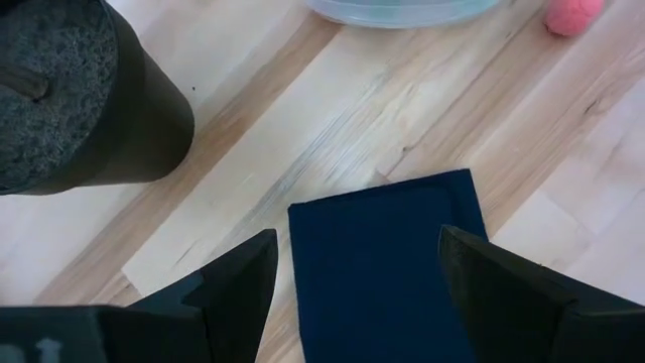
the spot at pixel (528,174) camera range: 21 cm
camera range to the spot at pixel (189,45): 26 cm
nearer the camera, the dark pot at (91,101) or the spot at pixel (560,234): the dark pot at (91,101)
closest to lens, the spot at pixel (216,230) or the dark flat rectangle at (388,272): the dark flat rectangle at (388,272)
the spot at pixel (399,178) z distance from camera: 22 cm
